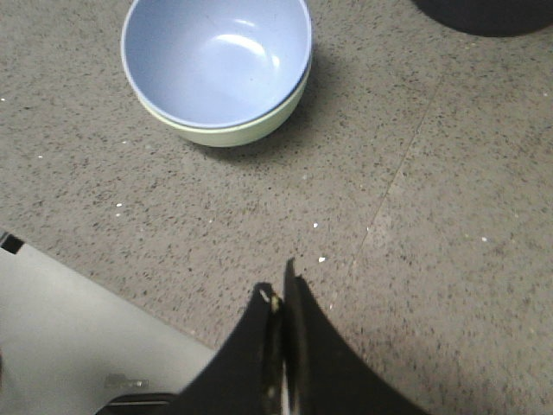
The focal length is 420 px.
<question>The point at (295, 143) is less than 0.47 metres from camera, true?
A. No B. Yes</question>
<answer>B</answer>
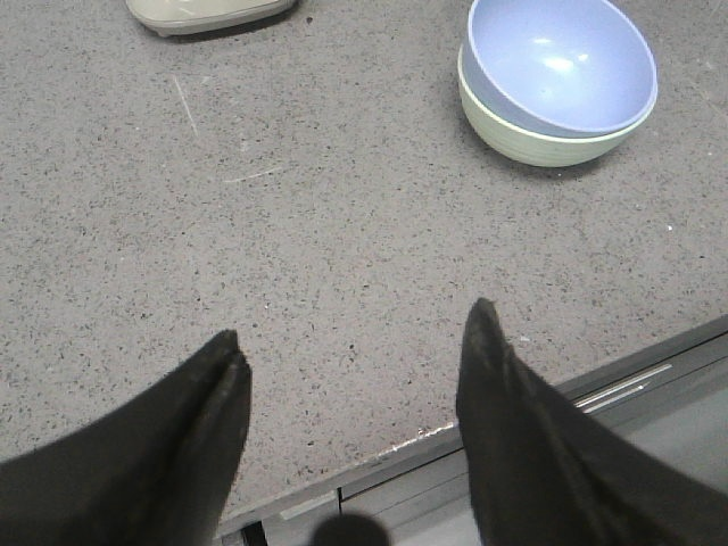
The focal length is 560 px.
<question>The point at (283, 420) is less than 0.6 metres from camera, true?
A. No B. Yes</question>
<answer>B</answer>
